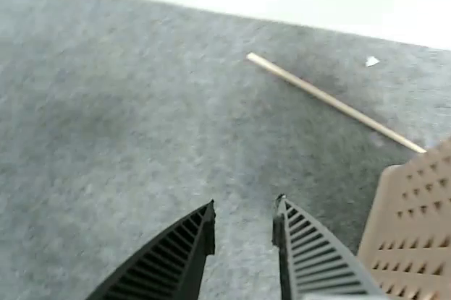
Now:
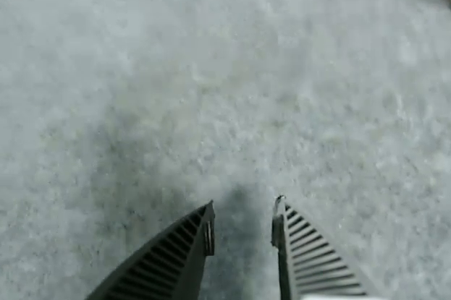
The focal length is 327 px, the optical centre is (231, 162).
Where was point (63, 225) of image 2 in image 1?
out of view
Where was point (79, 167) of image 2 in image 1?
out of view
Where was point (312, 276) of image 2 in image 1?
on the gripper
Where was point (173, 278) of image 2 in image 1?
on the gripper
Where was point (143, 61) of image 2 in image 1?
hidden
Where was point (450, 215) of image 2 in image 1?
out of view
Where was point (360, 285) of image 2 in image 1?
on the gripper
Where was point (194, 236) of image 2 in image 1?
on the gripper
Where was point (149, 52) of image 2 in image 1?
hidden
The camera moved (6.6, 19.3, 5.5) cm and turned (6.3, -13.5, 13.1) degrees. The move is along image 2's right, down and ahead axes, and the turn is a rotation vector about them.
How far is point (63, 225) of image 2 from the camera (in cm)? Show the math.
In image 1: out of view, so can't triangulate
Estimated depth ≈ 18.8 cm
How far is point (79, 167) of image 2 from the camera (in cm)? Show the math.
In image 1: out of view, so can't triangulate
Estimated depth ≈ 20.0 cm
